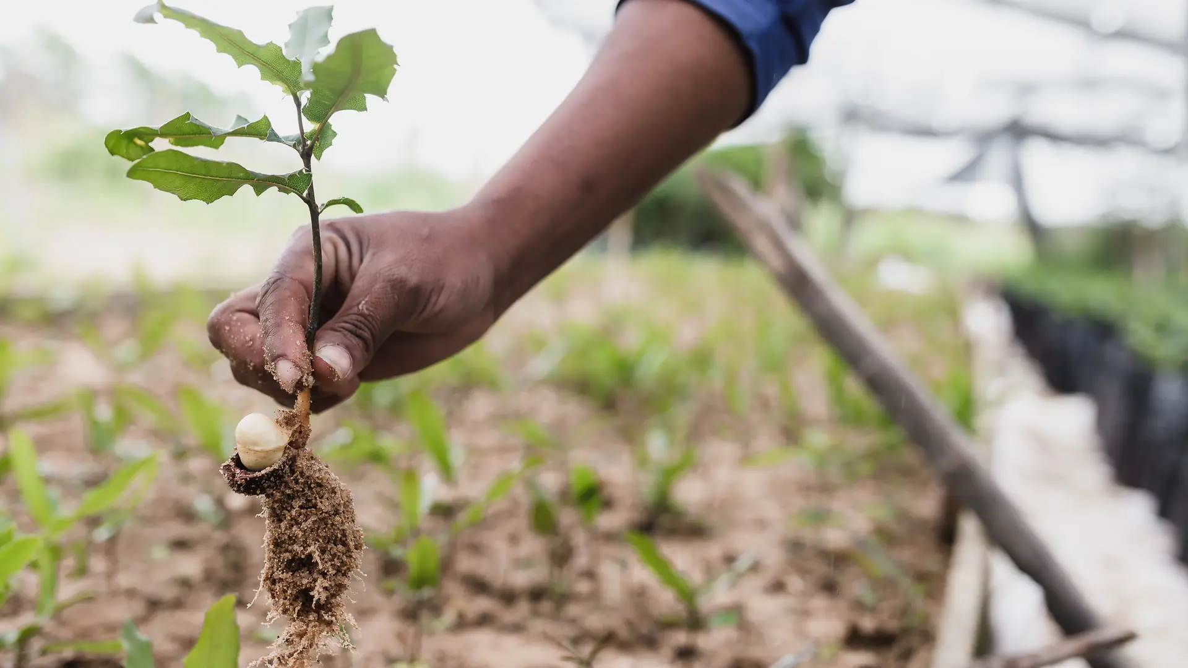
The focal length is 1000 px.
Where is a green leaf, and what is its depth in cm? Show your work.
Location: (209, 176)
Endpoints: (129, 169), (307, 185)
Size in pixels = sqrt((307 - 129)^2 + (185 - 169)^2) = 179 px
Actual size: about 6.8 cm
Distance = focal length * actual size / size in pixels = 1000 * 6.8 / 179 = 38.0 cm
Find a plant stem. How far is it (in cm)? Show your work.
Location: (317, 255)
Endpoints: (294, 93), (308, 419)
Size in pixels = sqrt((308 - 294)^2 + (419 - 93)^2) = 326 px
Actual size: about 12.8 cm
Distance = focal length * actual size / size in pixels = 1000 * 12.8 / 326 = 39.3 cm
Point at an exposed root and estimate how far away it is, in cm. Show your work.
Location: (304, 545)
Endpoints: (297, 397), (316, 663)
Size in pixels = sqrt((316 - 297)^2 + (663 - 397)^2) = 267 px
Actual size: about 11.0 cm
Distance = focal length * actual size / size in pixels = 1000 * 11.0 / 267 = 41.2 cm
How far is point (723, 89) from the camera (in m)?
0.563
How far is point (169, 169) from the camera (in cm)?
36.9
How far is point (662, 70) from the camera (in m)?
0.536
